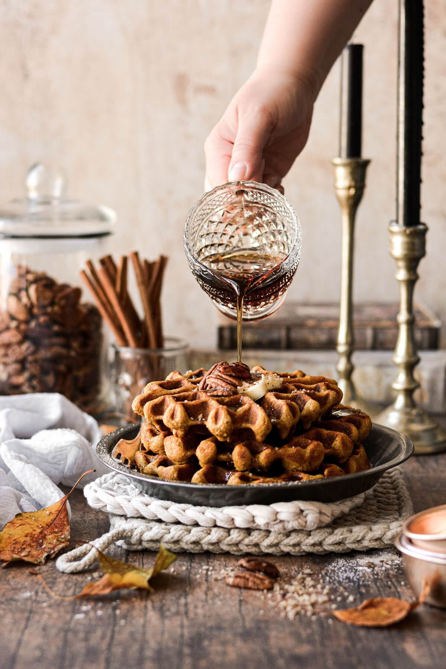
**Do you think the brass candlestick holder located at column 349, row 206 or the cream knitted trivet located at column 243, row 523 is closer to the camera?**
the cream knitted trivet

**The brass candlestick holder located at column 349, row 206 to the dark metal plate located at column 321, row 489, how far?**
about 1.4 ft

**Could you estimate how far the glass jar holding cinnamon sticks located at column 134, row 324 is from the camera?**
about 3.8 ft

